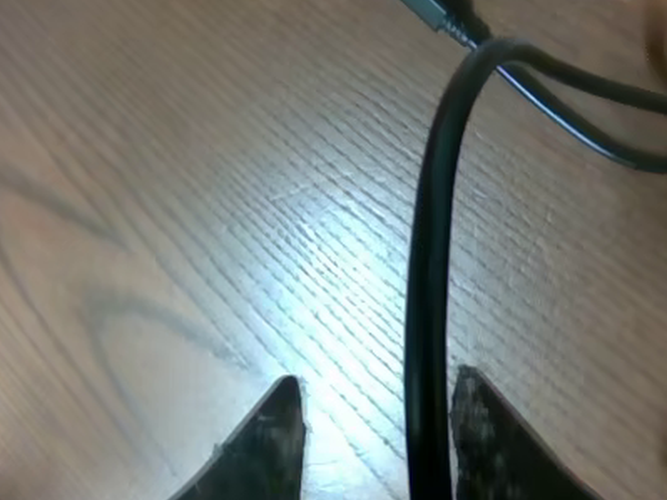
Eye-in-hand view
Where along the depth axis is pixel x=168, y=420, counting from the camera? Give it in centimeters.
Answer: 25.6 centimeters.
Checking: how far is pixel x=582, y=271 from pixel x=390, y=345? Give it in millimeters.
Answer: 71 millimeters.
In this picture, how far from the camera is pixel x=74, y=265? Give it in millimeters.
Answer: 266 millimeters.
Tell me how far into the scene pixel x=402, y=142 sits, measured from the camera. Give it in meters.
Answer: 0.182 meters.
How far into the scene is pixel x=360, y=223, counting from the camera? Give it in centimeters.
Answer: 19.4 centimeters.
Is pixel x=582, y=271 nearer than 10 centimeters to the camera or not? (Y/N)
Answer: N.
